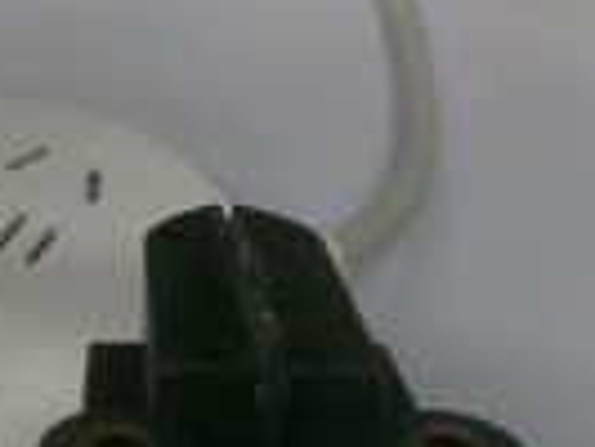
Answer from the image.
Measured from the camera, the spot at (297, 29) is 9.2 in away.
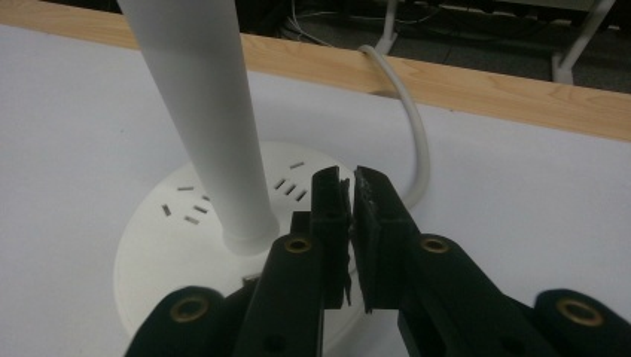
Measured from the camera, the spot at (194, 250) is 5.3 in away.
